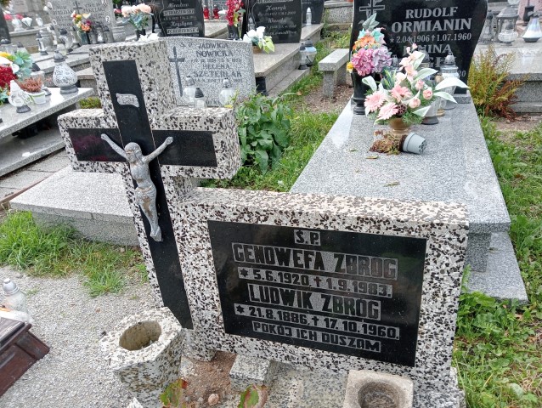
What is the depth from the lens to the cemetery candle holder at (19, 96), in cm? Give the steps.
Opposite edges: (10, 83), (30, 110)
Real size parallel to the image plane ≈ 26.9 cm
Size in pixels = √((30 − 10)² + (110 − 83)²) = 34 px
Focal length ≈ 440 px
Depth = focal length × real size / size in pixels = 440 × 26.9 / 34 = 348.1 cm
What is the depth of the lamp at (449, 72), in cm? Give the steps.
Opposite edges: (449, 49), (449, 109)
Real size parallel to the image plane ≈ 40.2 cm
Size in pixels = 109 − 49 = 60 px
Depth = focal length × real size / size in pixels = 440 × 40.2 / 60 = 294.8 cm
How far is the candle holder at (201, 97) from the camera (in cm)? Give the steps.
Opposite edges: (198, 87), (200, 108)
Real size parallel to the image plane ≈ 18.7 cm
Size in pixels = √((200 − 198)² + (108 − 87)²) = 21 px
Depth = focal length × real size / size in pixels = 440 × 18.7 / 21 = 391.8 cm
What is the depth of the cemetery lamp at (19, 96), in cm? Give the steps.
Opposite edges: (9, 83), (30, 110)
Real size parallel to the image plane ≈ 26.7 cm
Size in pixels = √((30 − 9)² + (110 − 83)²) = 34 px
Depth = focal length × real size / size in pixels = 440 × 26.7 / 34 = 345.5 cm
